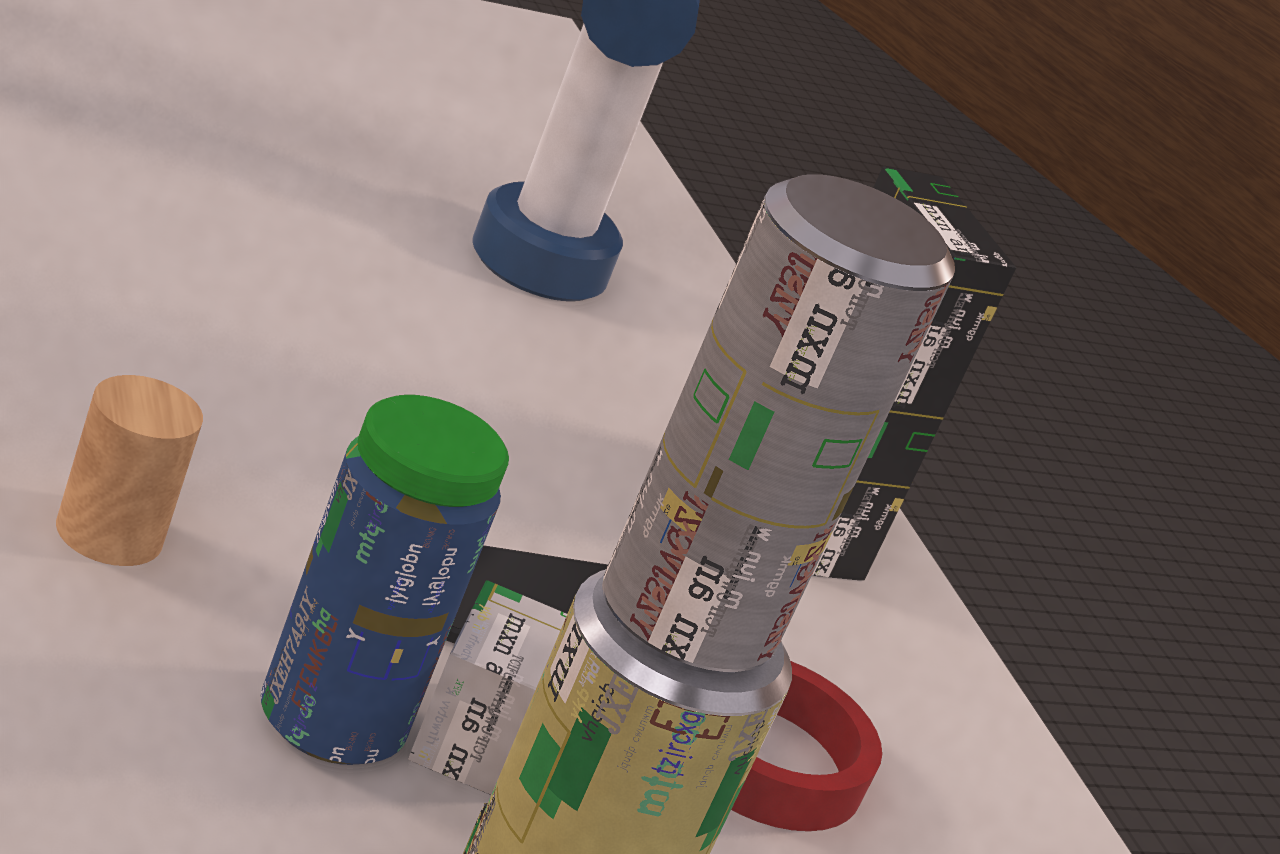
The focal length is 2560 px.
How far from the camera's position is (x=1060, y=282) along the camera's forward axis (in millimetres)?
3667

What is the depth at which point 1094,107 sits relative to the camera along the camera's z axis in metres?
3.931

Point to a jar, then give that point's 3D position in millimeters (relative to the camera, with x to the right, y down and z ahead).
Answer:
(384, 579), at (-100, 60, 999)

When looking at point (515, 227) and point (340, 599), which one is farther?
point (515, 227)

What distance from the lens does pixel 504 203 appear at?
1.478m

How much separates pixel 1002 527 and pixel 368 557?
2.042 m

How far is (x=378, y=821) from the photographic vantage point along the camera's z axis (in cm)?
103.0

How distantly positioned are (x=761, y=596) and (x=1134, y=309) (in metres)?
3.072

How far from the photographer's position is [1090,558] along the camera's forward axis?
2981mm

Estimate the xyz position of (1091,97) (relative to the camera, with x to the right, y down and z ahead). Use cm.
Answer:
(69.4, -50.7, 393.4)

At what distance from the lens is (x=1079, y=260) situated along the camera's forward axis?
376.5 centimetres

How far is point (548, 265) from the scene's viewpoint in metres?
1.459

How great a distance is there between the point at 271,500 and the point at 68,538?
4.56 inches

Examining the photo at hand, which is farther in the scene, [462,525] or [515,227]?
[515,227]

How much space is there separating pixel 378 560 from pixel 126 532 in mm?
162

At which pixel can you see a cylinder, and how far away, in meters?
(128, 470), 1.088 meters

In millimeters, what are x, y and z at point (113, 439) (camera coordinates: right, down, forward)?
(-223, 5, 1082)

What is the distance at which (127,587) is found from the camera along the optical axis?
1102 millimetres

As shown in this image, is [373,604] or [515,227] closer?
[373,604]
